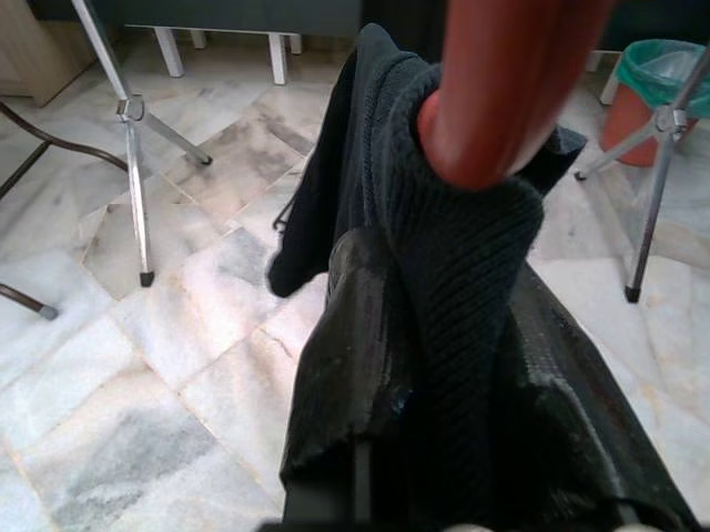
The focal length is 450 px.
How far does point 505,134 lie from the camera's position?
79 mm

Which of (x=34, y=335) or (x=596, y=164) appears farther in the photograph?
(x=596, y=164)

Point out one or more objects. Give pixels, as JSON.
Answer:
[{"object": "red hanger", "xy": [505, 78]}]

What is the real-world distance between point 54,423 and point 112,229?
49.7cm

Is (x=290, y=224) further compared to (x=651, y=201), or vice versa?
(x=651, y=201)

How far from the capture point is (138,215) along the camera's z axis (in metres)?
0.957

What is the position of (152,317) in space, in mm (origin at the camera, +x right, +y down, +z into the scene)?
(-433, 122, 946)

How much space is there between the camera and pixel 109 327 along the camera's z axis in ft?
3.053

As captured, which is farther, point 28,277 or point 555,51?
point 28,277

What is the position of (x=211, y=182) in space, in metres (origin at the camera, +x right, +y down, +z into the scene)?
(-0.402, -0.219, 1.241)

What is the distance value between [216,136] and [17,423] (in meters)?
0.917

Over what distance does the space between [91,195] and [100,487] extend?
0.789 metres

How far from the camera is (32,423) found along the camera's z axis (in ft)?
2.624

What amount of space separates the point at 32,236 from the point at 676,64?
5.606 ft

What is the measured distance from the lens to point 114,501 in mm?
715

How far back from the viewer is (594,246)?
1.069 m

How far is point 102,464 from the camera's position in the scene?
2.469 ft

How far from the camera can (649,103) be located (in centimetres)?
111.9
